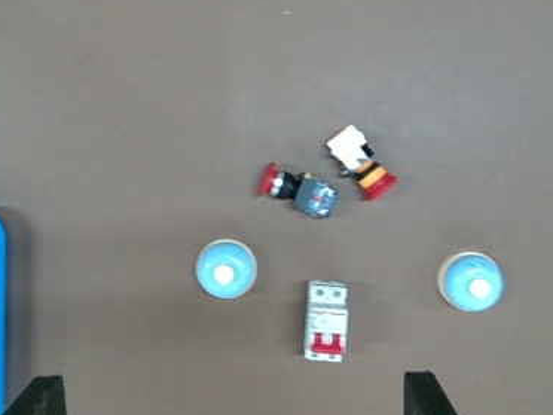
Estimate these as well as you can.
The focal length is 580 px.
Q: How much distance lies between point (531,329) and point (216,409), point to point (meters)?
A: 0.356
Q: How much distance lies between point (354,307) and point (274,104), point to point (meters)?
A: 0.237
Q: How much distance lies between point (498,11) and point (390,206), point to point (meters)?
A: 0.240
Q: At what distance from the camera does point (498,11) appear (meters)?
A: 0.607
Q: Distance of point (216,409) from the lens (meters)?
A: 0.648
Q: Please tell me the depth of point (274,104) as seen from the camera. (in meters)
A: 0.620
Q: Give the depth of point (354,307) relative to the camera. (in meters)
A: 0.637
